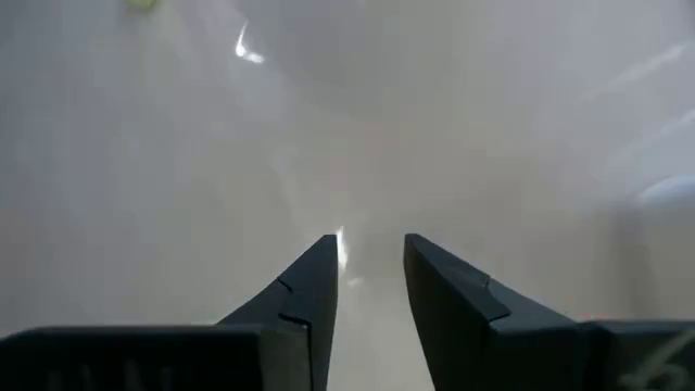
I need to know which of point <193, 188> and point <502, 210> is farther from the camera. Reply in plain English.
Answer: Point <193, 188> is further.
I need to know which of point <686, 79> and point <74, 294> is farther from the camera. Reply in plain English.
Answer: Point <74, 294> is further.
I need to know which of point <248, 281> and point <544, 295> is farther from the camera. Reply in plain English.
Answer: Point <248, 281> is further.
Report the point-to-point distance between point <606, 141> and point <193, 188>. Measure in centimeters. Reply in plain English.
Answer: Somewhere around 32.4 cm.
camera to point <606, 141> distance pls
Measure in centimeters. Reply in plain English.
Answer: 24.9 cm or so.
